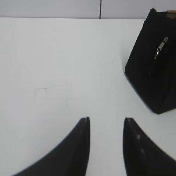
Camera distance of the zipper at (161, 47)? A rough figure will do.
35 cm

Find: distance between gripper tips and the bag at (169, 76). A rough figure will do.
27 cm

If the end effector should aim straight at the zipper at (161, 47), what in-plane move is needed? A rough figure will do.
Right: 11 cm, up: 1 cm

